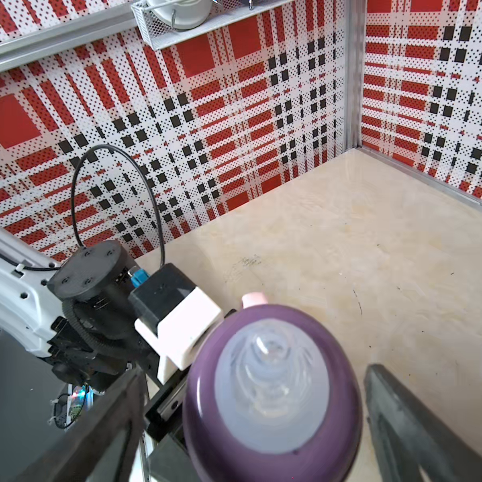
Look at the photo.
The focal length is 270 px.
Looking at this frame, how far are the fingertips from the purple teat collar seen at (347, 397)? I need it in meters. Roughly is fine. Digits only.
0.03

